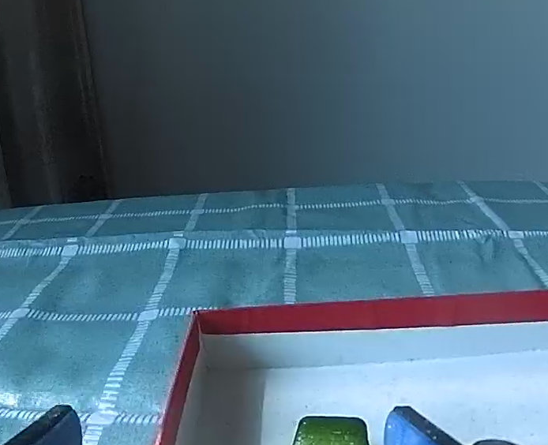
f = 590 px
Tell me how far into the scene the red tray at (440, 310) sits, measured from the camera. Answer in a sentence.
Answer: The distance from the camera to the red tray at (440, 310) comes out to 296 millimeters.
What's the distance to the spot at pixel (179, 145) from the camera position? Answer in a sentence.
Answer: The spot at pixel (179, 145) sits 1262 millimeters from the camera.
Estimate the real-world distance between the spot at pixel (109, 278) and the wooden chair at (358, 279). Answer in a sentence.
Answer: This photo doesn't show any wooden chair.
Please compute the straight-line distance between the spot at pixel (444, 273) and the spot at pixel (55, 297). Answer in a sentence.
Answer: A string stretched from the spot at pixel (444, 273) to the spot at pixel (55, 297) would measure 274 millimeters.
